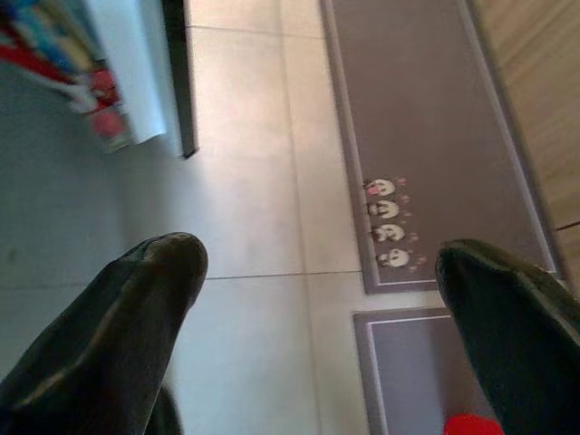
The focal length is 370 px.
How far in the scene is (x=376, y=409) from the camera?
0.64 metres

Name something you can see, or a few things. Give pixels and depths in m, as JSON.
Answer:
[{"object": "brown mat", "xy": [408, 109], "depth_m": 0.864}]

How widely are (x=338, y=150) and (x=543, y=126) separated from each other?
52.5 cm

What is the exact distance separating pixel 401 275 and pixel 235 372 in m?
0.36

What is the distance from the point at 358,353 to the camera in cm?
66.0

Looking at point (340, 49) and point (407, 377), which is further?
point (340, 49)

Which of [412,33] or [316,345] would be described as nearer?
[316,345]

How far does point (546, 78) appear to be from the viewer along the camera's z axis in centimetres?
85.2

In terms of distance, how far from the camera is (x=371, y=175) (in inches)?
30.83

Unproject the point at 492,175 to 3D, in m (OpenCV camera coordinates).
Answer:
(0.481, -0.100, 0.862)

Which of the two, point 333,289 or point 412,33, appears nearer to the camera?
point 333,289

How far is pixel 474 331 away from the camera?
83 millimetres

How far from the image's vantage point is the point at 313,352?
0.64 m

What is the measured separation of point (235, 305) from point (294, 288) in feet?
0.36

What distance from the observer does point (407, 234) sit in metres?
0.76

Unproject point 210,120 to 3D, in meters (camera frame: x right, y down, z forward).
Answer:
(-0.163, -0.196, 0.733)

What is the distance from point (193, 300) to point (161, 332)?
2.5 centimetres

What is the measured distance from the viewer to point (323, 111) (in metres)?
0.80
